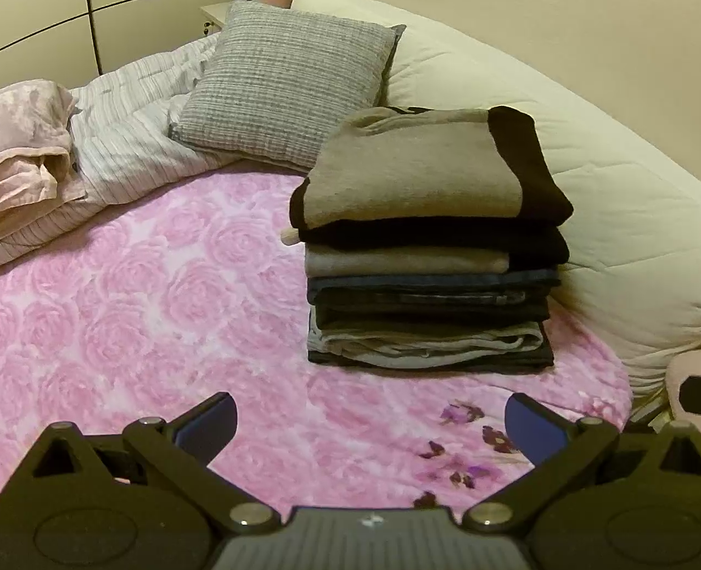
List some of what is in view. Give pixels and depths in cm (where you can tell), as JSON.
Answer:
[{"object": "pink rose blanket", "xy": [109, 334], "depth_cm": 56.5}, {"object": "striped duvet", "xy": [131, 130], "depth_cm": 75.4}, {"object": "long cream bolster", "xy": [631, 213], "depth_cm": 50.3}, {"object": "black band", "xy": [532, 171]}, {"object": "grey woven cushion", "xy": [285, 76], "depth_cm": 75.3}]

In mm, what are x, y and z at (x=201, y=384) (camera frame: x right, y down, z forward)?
(-205, 133, 520)

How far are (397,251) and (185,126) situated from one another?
1.919 feet

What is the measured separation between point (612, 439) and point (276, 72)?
2.798 feet

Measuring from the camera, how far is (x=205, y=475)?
0.07m

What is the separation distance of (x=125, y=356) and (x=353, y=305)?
360 mm

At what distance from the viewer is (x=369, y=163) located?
1.418ft

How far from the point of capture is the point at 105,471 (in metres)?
0.07

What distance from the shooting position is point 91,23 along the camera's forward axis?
1.52 m

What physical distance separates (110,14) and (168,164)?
5.660 ft

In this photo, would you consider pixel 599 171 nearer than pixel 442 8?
Yes

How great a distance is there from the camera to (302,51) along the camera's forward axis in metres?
0.76

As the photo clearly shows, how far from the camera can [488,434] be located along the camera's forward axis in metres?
0.48

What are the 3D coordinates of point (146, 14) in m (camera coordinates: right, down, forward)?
(-1.148, -1.503, 1.665)

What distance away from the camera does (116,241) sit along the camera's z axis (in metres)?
0.69

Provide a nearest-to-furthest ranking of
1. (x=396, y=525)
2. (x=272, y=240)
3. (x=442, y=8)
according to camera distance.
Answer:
(x=396, y=525) → (x=272, y=240) → (x=442, y=8)

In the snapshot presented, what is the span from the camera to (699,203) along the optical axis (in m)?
0.44

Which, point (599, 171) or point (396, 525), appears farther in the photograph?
point (599, 171)
